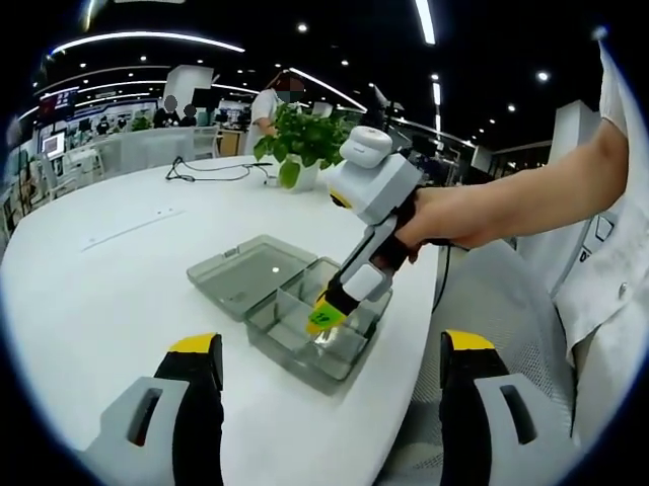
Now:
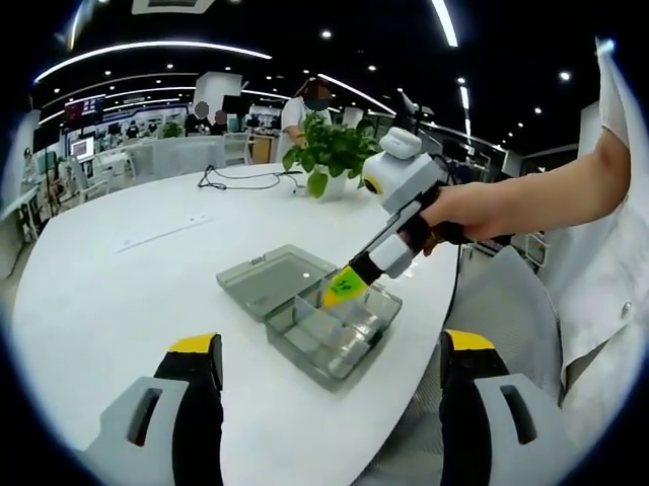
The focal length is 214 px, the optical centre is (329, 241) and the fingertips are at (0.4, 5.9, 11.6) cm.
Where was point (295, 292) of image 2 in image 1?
[276, 285]
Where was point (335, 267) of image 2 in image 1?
[316, 257]
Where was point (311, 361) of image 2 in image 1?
[301, 362]
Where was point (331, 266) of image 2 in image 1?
[311, 257]
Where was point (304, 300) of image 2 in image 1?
[287, 292]
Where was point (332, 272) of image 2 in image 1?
[313, 263]
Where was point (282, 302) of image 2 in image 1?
[263, 297]
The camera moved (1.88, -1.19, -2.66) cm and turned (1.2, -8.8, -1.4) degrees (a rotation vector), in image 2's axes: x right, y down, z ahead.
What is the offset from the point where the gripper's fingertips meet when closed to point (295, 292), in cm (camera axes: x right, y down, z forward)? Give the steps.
Match in image 1: (276, 285)
Lens distortion: too large to triangulate
Depth by eye: about 30.1 cm
Right of the camera = (x - centre x) * depth / focal length = (295 - 329) * 30.1 / 214 = -4.8 cm
Down from the camera = (y - centre y) * depth / focal length = (292 - 241) * 30.1 / 214 = 7.2 cm
From the fingertips = (right, down, depth) - fingertips = (-4.8, 7.2, 30.1) - (0.4, 5.9, 11.6) = (-5.2, 1.3, 18.5) cm
Between the fingers? no
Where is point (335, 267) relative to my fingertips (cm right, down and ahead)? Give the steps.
Match in image 1: (316, 257)
Lens distortion: too large to triangulate
Depth by eye: about 34.6 cm
Right of the camera = (x - centre x) * depth / focal length = (335 - 329) * 34.6 / 214 = 1.0 cm
Down from the camera = (y - centre y) * depth / focal length = (267 - 241) * 34.6 / 214 = 4.2 cm
From the fingertips = (right, down, depth) - fingertips = (1.0, 4.2, 34.6) - (0.4, 5.9, 11.6) = (0.6, -1.7, 23.0) cm
Between the fingers? no
